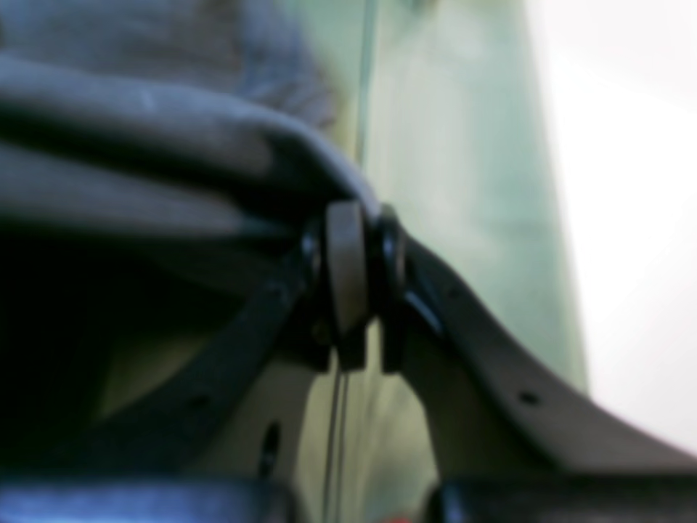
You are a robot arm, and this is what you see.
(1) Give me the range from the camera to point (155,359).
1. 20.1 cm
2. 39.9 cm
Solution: 1.
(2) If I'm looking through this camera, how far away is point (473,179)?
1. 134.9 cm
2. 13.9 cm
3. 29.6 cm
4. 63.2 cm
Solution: 3.
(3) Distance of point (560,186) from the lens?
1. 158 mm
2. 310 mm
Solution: 2.
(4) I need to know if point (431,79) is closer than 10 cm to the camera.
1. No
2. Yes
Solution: 1.
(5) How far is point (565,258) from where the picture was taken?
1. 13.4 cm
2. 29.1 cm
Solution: 2.
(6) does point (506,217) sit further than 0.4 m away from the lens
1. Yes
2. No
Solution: 2.
